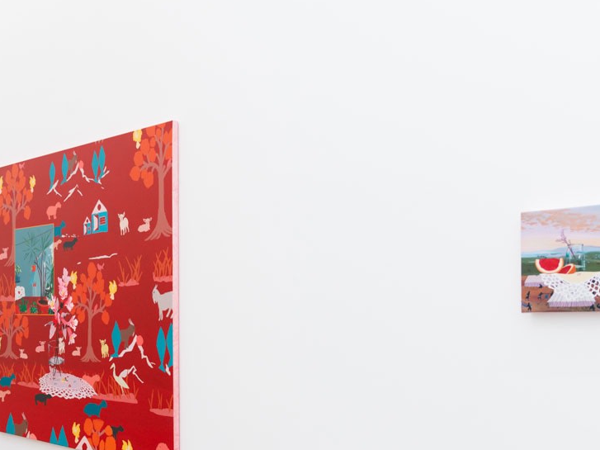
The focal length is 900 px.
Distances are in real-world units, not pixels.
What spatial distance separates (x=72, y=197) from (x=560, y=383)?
2.72 m

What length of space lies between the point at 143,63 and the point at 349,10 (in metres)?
1.26

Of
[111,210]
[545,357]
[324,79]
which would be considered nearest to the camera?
[545,357]

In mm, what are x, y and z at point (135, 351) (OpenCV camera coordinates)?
(-757, 582, 4069)

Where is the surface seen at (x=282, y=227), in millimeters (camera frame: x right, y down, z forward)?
(-73, 12, 3540)

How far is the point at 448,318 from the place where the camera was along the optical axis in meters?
3.00

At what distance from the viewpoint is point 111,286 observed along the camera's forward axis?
4.25 meters

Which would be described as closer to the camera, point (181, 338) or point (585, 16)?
point (585, 16)

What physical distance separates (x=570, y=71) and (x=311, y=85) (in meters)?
1.01

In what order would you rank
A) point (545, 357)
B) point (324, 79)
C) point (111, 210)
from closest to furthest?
point (545, 357) → point (324, 79) → point (111, 210)

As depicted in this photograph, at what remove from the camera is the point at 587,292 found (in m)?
2.69

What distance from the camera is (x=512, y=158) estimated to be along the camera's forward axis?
2.90 metres

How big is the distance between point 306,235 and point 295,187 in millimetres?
198

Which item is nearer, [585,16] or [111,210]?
[585,16]

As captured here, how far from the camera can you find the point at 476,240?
2.96 m

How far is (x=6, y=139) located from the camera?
17.2ft

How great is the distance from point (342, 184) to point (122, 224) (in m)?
1.32

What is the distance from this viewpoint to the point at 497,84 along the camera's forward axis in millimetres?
2958

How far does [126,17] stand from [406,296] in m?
2.14

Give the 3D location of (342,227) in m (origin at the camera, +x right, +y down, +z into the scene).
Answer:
(0.14, 0.01, 3.32)

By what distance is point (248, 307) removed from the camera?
11.9 ft

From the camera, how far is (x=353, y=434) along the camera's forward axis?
3201 mm
